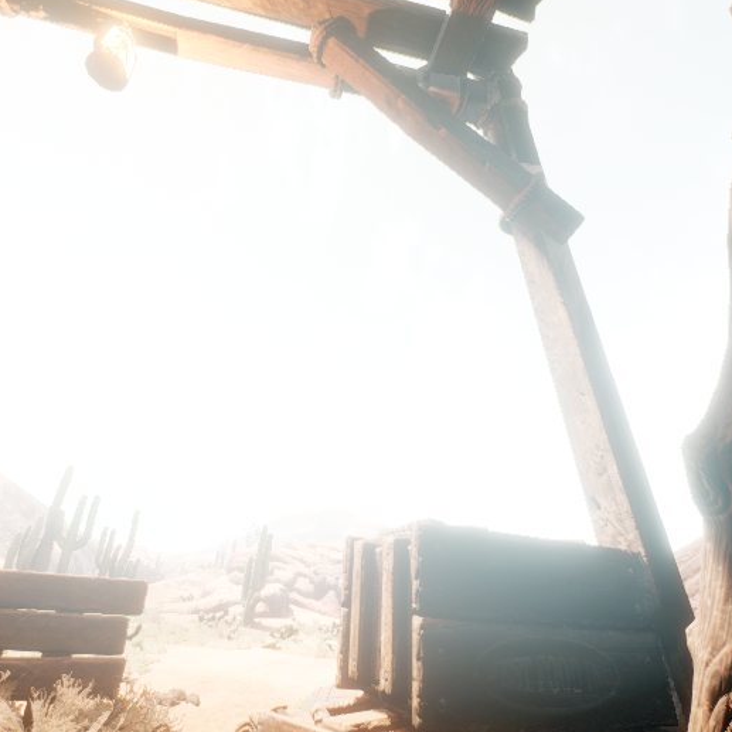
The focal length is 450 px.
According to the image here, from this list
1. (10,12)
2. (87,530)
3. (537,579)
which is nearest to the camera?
(537,579)

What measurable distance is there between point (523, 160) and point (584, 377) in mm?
1600

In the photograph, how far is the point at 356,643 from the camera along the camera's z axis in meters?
1.76

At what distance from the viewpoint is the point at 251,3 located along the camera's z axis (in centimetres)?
313

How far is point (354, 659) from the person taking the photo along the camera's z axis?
1738mm

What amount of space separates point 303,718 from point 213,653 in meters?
9.93

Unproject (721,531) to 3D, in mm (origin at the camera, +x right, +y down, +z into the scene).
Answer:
(1014, 478, 1371)

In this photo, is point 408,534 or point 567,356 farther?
point 567,356

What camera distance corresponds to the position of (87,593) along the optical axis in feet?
8.51

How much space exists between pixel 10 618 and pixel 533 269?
145 inches

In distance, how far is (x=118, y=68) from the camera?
8.83 ft

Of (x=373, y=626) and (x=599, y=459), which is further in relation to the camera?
(x=599, y=459)

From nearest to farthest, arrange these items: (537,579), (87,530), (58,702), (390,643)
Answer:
(390,643), (537,579), (58,702), (87,530)

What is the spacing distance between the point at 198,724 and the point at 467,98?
250 inches

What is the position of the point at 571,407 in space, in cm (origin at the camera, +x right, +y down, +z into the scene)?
(107, 22, 246)

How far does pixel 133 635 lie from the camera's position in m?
9.01

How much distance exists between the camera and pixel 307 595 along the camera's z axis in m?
27.0

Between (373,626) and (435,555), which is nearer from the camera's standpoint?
(435,555)

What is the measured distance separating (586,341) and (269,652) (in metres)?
11.2

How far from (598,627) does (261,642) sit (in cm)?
1244

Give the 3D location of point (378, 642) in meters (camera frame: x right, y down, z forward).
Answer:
(0.04, 1.04, 1.71)

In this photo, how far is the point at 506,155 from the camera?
2903 mm

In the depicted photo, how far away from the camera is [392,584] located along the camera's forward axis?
161 cm
